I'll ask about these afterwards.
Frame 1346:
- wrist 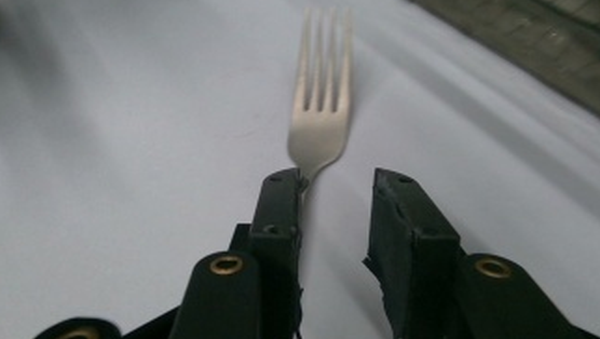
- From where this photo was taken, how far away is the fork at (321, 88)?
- 17.5 cm.
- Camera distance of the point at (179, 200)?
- 16.2 cm.
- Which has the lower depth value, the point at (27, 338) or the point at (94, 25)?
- The point at (27, 338).
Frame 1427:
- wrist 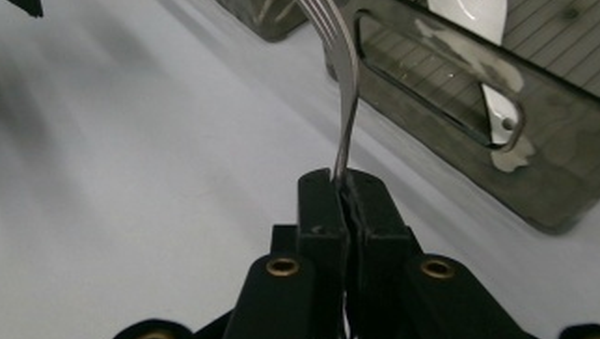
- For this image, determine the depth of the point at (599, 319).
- 15.3 cm.
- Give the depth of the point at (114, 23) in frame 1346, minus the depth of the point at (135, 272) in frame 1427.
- 3.4 cm.
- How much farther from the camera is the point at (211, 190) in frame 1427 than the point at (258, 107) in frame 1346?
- 3.4 cm.
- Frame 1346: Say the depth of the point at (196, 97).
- 18.7 cm.
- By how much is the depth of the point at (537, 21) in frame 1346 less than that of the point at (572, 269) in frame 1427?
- 2.4 cm.
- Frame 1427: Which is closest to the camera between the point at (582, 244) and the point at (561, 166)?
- The point at (561, 166).
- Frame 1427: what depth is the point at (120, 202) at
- 21.7 cm.
